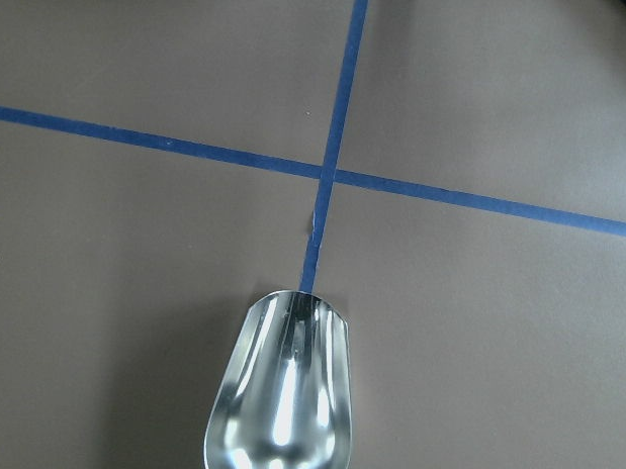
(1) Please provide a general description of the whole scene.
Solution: The view shows a plain greyish-brown surface crossed by two blue lines that intersect. A shiny, curved metal object resembling a scoop extends into view from the bottom edge. Most of the surface is otherwise clear.
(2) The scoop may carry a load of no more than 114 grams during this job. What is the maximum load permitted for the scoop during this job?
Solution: 114 grams
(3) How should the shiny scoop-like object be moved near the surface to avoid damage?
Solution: Slowly and gently, without scraping.
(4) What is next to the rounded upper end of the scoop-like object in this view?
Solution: One of the blue lines is next to the rounded upper end of the scoop-like object.
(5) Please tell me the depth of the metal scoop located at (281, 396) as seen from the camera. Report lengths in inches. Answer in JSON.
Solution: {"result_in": 12.6}
